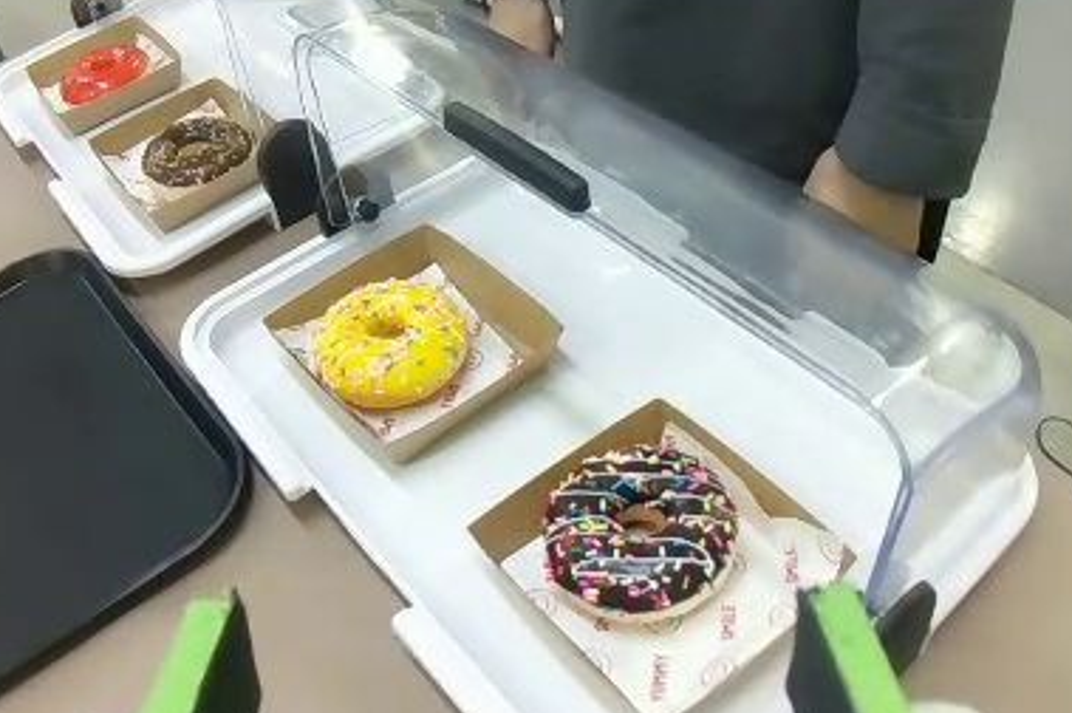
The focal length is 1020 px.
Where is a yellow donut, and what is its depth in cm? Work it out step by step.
Pixel: (397, 335)
Endpoints: (319, 355), (464, 334)
Size in pixels = √((464 - 319)² + (355 - 334)²) = 147 px
Real size ≈ 8.5 cm
Depth = focal length · real size / size in pixels = 1020 · 8.5 / 147 = 59.0 cm
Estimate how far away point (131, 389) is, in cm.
64.1
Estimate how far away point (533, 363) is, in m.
0.57
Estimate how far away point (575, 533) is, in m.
0.47
